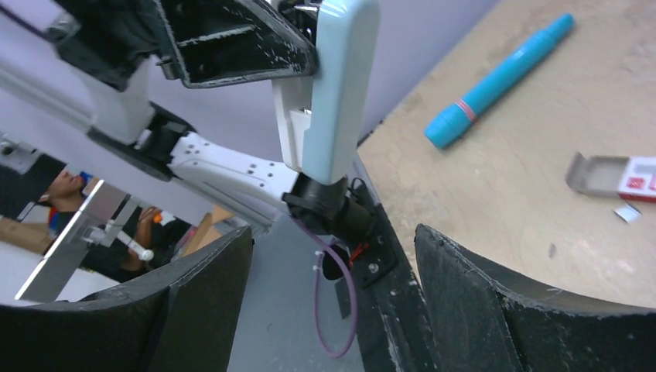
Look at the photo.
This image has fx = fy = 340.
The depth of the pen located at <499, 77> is forty-six centimetres.
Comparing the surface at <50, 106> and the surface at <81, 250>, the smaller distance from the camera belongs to the surface at <50, 106>.
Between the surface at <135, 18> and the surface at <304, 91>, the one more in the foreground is the surface at <304, 91>.
